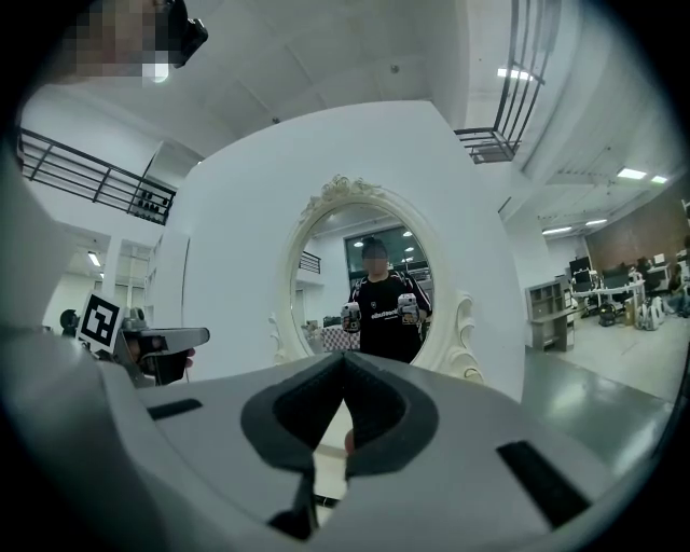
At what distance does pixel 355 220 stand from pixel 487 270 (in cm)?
41.8

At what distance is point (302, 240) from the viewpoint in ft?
1.85

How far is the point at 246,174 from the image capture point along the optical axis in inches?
33.14

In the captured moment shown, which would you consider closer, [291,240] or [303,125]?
[291,240]

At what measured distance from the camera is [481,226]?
0.37 meters

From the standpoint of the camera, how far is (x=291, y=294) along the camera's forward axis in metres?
0.56

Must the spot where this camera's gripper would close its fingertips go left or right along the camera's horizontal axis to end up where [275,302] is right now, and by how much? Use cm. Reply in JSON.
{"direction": "left", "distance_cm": 24.3}

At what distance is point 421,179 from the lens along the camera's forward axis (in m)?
0.44

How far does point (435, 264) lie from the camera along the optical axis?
0.37 meters

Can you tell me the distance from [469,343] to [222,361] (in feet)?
3.30

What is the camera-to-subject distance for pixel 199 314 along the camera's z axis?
774mm

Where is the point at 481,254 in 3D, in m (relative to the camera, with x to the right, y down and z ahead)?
(0.362, -0.052, 0.358)

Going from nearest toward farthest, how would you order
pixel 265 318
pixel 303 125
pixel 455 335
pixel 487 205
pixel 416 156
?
pixel 455 335 → pixel 487 205 → pixel 416 156 → pixel 265 318 → pixel 303 125

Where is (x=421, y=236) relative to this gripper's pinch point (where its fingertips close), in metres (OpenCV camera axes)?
(0.202, -0.150, 0.284)

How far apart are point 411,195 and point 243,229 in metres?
0.75

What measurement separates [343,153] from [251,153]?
32.51 inches

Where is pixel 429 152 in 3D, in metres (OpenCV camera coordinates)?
(0.289, -0.417, 0.443)

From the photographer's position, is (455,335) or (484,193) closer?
(455,335)

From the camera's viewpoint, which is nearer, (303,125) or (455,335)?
(455,335)

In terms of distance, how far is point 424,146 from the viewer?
0.45m

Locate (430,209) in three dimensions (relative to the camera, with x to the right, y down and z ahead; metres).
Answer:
(0.243, -0.184, 0.414)

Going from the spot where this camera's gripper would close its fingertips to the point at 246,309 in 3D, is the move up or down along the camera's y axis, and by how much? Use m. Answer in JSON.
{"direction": "down", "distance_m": 0.097}

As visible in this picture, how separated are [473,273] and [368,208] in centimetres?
36.1

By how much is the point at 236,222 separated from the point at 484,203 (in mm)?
1057

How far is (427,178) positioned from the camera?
0.43m

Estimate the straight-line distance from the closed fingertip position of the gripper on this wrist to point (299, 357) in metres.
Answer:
0.46

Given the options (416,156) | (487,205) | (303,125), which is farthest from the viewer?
(303,125)
